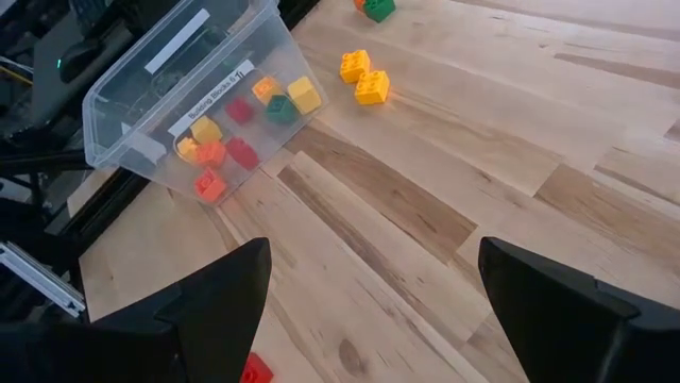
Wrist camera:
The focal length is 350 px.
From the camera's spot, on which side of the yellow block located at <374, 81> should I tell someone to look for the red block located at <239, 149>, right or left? left
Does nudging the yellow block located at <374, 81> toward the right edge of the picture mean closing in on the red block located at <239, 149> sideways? no
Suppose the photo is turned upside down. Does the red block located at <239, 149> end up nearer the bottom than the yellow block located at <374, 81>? no
